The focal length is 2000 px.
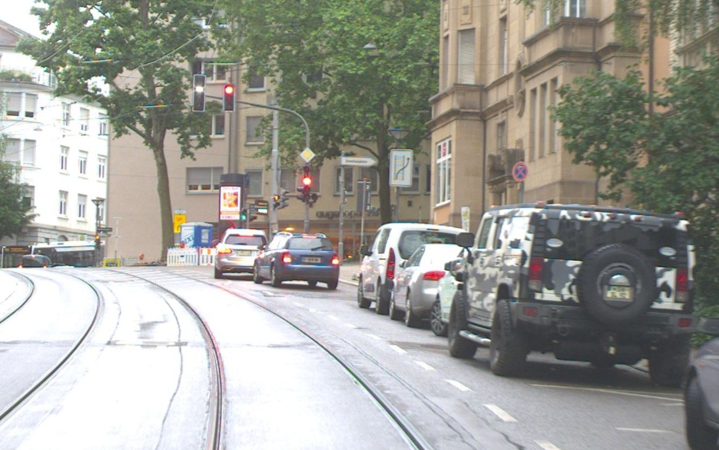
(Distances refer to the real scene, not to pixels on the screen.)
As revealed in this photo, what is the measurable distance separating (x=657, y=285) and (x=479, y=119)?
1718 inches

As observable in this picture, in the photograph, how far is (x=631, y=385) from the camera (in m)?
21.1

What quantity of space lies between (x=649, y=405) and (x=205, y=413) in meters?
4.72

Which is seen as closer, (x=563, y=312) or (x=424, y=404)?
(x=424, y=404)

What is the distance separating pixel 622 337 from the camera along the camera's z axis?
70.5 ft

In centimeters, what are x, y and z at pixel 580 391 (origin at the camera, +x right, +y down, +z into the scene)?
(217, 162, 1969)

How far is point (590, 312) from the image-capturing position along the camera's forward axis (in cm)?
2140

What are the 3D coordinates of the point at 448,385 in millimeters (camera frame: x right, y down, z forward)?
(867, 1548, 19520)

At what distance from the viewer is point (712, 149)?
28187mm

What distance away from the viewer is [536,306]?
2148 cm

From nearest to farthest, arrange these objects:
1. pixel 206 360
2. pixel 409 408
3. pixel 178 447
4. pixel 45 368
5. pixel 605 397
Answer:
1. pixel 178 447
2. pixel 409 408
3. pixel 605 397
4. pixel 45 368
5. pixel 206 360

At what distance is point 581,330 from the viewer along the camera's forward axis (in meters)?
21.5

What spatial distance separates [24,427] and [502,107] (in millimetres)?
50142

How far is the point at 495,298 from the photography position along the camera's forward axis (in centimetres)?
2398

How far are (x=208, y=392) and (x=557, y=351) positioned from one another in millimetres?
5391

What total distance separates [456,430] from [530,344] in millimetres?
7044

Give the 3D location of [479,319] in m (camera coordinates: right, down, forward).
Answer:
(1.49, 1.17, 24.95)

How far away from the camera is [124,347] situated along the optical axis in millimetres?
23791

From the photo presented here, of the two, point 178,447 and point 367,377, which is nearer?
point 178,447

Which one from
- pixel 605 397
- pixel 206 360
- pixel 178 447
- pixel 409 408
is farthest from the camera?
pixel 206 360

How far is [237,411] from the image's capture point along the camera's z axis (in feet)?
53.6

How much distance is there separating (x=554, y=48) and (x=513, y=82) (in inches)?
361

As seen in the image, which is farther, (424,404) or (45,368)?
(45,368)
